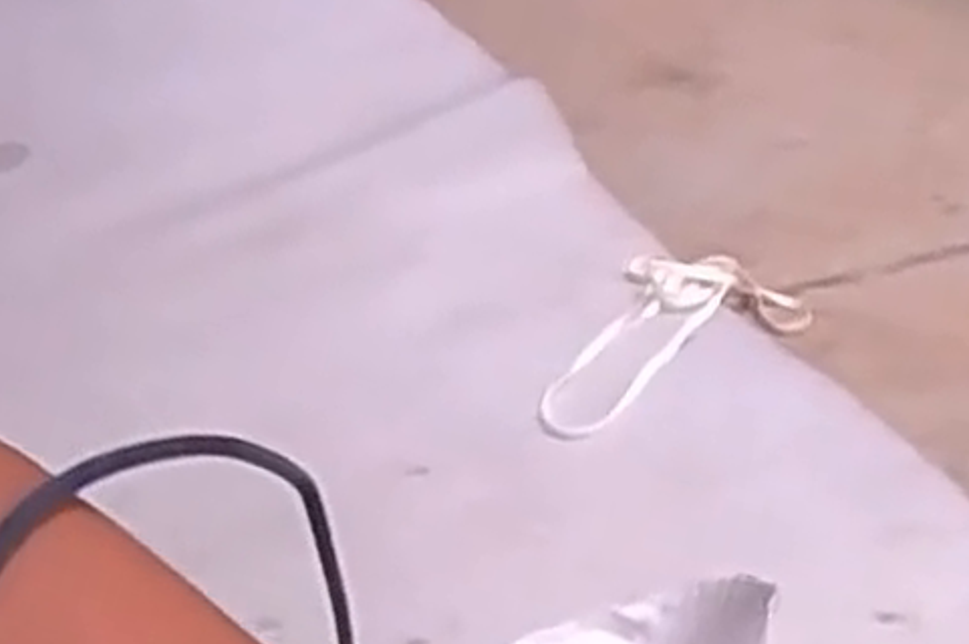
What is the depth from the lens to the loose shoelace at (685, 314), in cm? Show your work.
Edges: (540, 428), (801, 299)
Actual span across the view ≈ 23.3 cm
Span in the image = √((801 - 540)² + (428 - 299)²) = 291 px
Focal length ≈ 1530 px
Distance = focal length · actual span / span in the image = 1530 · 23.3 / 291 = 122.5 cm
